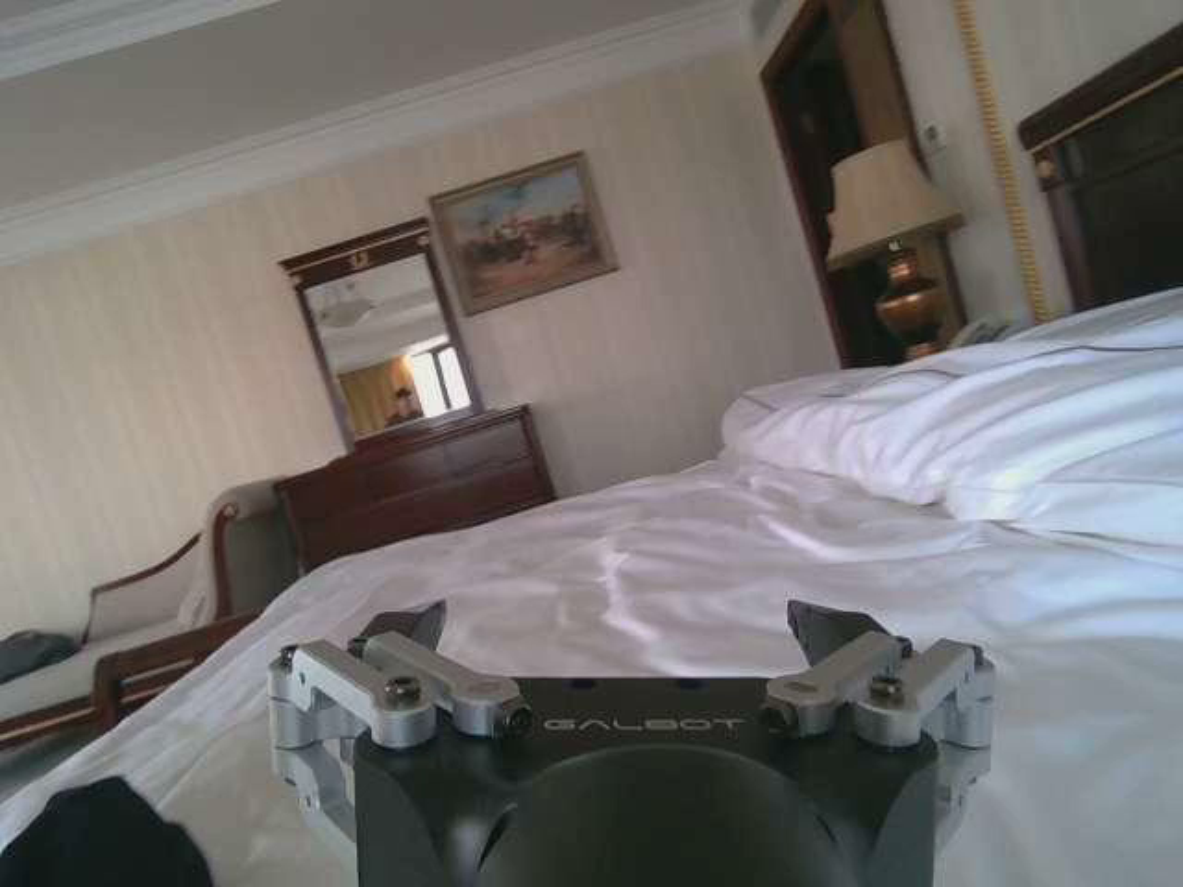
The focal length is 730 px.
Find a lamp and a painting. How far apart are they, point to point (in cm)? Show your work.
Lamp: pixel (884, 202), depth ~ 223.7 cm
Painting: pixel (524, 231), depth ~ 350.5 cm
Difference in the image plane ~ 125.4 cm
Depth difference = 350.5 - 223.7 = 126.8 cm
Distance = sqrt(difference in the image plane**2 + depth difference**2) = sqrt(125.4**2 + 126.8**2) = 178.3 cm
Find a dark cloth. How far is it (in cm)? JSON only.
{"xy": [97, 836], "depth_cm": 38.2}
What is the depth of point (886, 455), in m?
0.81
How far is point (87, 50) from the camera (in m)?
2.45
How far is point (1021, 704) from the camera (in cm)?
38.5
